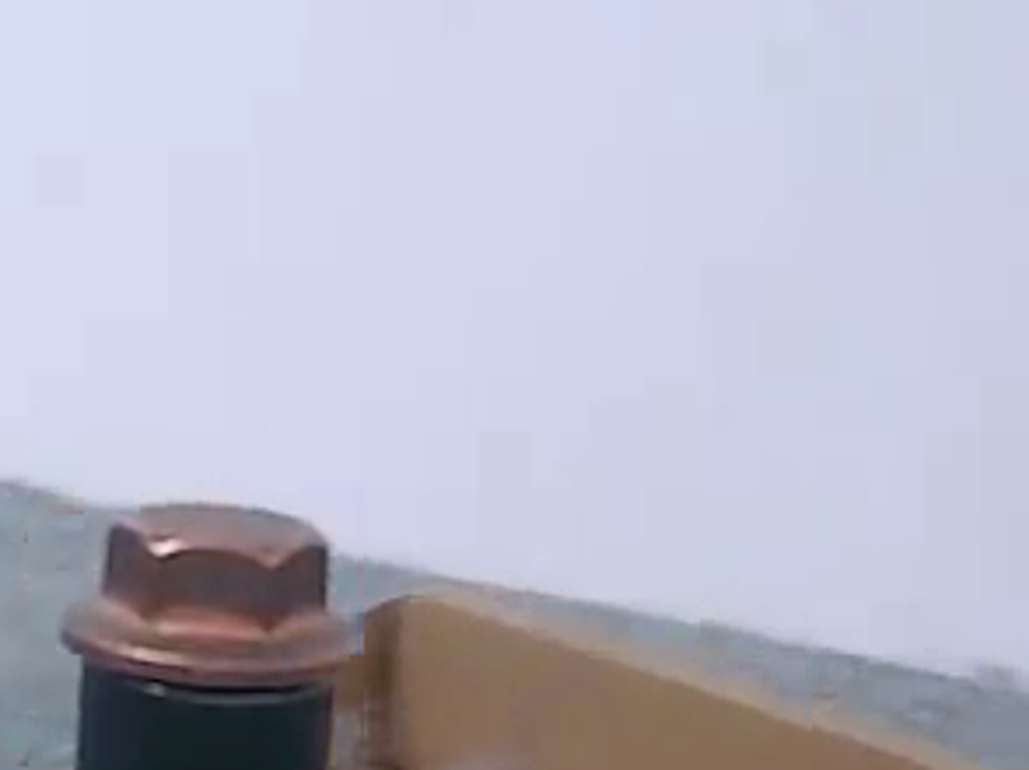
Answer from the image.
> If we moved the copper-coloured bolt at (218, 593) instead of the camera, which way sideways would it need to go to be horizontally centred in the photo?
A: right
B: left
A
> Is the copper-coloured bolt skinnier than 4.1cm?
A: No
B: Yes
B
